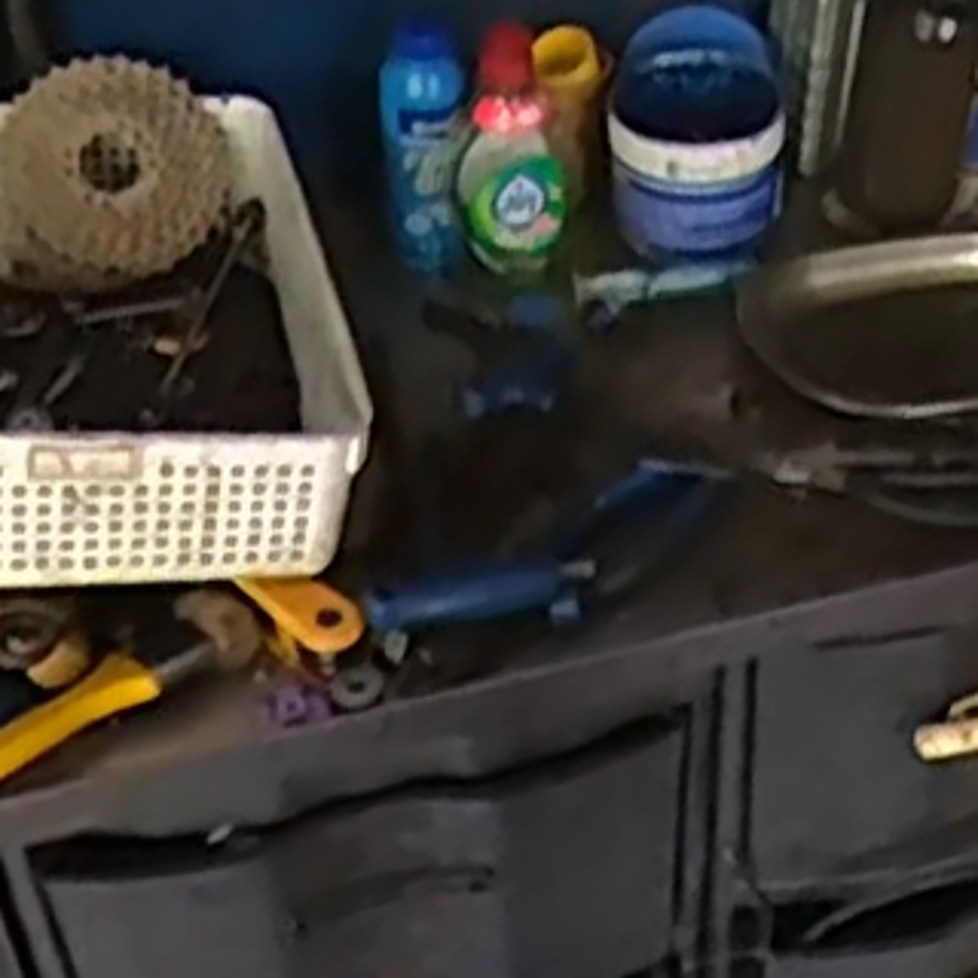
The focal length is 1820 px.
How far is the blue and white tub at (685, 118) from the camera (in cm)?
107.9
